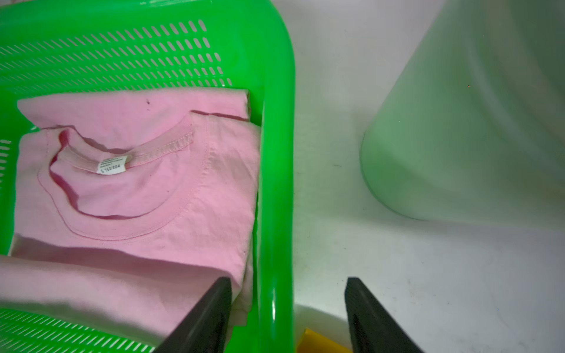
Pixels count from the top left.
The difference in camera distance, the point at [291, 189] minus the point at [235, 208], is -6.2 centimeters.
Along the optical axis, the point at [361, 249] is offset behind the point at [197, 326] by 10.3 centimeters.
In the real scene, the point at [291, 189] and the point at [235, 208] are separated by 7.8 centimeters, point to point.
